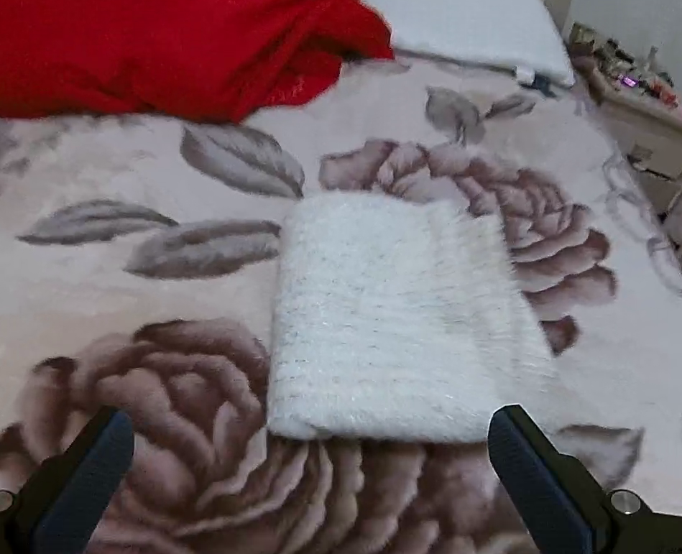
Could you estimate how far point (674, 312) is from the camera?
0.512 metres

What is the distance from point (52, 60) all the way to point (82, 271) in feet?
1.437

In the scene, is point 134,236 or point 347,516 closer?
point 347,516

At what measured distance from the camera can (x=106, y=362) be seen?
38.3 centimetres

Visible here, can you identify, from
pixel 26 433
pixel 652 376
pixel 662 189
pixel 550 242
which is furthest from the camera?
pixel 662 189

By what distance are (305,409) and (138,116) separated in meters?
0.565

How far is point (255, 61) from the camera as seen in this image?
634 mm

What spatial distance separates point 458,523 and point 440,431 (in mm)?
103

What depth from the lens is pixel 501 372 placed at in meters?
0.343

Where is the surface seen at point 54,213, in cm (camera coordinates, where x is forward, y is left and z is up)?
(49.3, 37.9, 8.6)

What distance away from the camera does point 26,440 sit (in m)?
0.318

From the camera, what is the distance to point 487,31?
86.4cm

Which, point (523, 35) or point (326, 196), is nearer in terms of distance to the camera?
point (326, 196)

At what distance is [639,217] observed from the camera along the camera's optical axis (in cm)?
63.3

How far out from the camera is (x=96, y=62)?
1.871 ft

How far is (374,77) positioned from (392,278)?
1.758ft

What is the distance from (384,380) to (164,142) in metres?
0.483

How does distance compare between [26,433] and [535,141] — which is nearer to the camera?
[26,433]

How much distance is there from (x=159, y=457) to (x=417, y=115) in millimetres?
635

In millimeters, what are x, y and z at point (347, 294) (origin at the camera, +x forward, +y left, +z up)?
(371, -5, -14)

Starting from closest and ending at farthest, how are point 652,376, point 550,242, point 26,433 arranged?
1. point 26,433
2. point 652,376
3. point 550,242

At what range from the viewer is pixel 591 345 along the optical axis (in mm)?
463

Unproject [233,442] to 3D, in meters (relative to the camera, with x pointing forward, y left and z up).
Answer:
(0.360, 0.092, -0.146)
